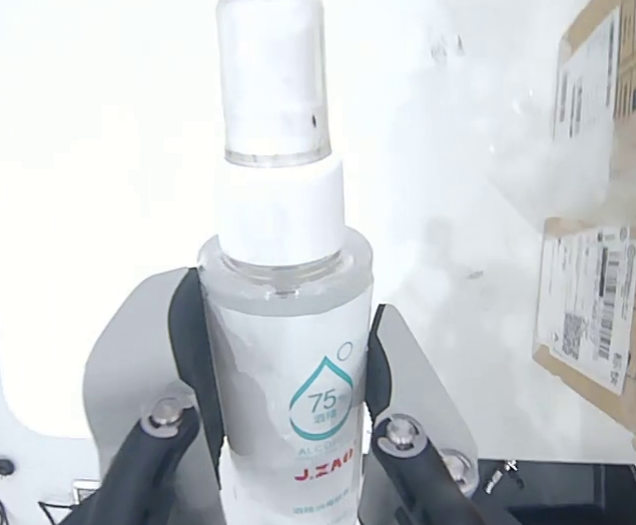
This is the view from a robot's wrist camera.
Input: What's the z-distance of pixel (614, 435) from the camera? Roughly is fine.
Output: 36 cm
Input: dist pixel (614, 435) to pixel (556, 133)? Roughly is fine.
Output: 23 cm
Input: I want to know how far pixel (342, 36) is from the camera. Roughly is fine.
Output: 34 cm
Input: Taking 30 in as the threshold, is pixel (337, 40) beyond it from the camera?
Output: nope
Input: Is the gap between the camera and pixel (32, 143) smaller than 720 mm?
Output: yep
